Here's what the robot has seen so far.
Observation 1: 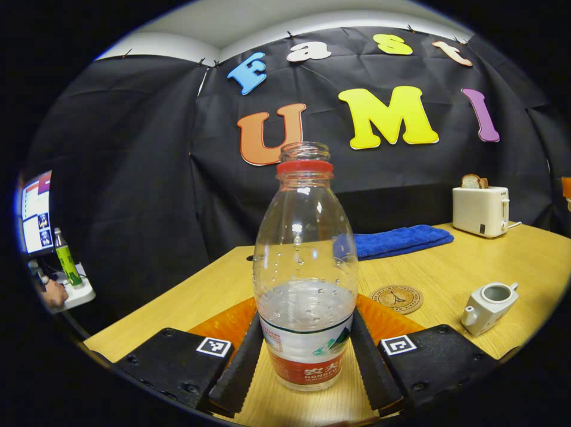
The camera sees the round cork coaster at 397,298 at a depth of 21.2 centimeters.
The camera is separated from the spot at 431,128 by 45.7 centimeters.
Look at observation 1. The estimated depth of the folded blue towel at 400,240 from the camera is 40.6 centimeters.
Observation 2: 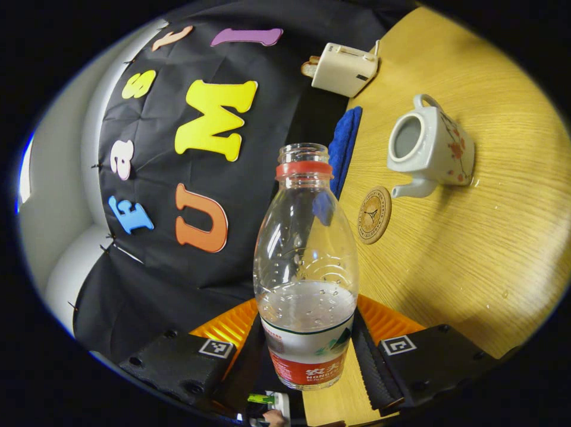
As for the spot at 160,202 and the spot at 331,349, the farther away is the spot at 160,202.
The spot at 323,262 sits 8.1 centimeters from the camera.
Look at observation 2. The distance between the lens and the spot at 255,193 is 65.5 centimeters.
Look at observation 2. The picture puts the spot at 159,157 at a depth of 64.5 centimeters.
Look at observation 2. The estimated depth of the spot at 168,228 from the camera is 78.2 centimeters.
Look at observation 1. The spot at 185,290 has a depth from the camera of 33.6 centimeters.
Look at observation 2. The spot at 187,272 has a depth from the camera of 80.2 centimeters.
